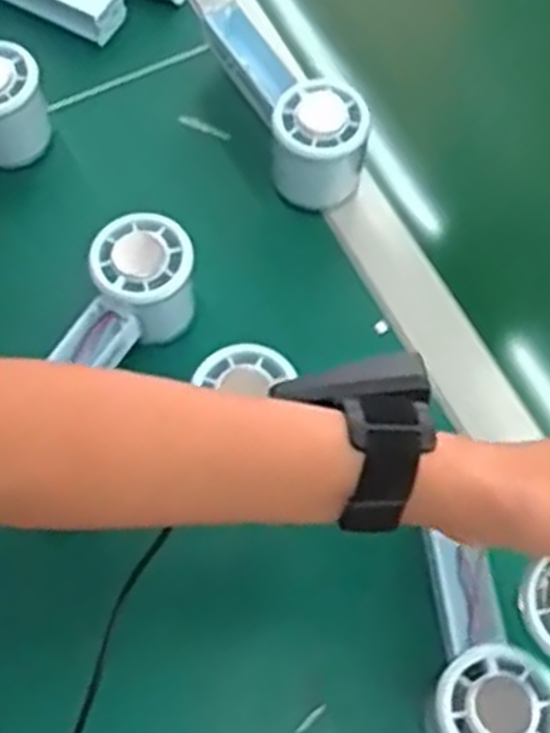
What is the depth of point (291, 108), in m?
0.582
